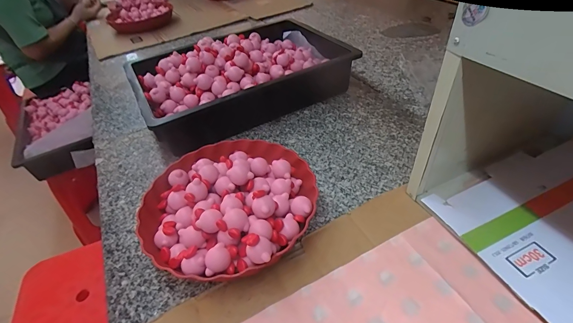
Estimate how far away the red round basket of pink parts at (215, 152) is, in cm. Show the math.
Opposite edges: (137, 210), (316, 210)
Actual size ≈ 25.4 cm
Apparent size = 316 − 137 = 179 px
Focal length ≈ 310 px
Depth = focal length × actual size / apparent size = 310 × 25.4 / 179 = 44.0 cm
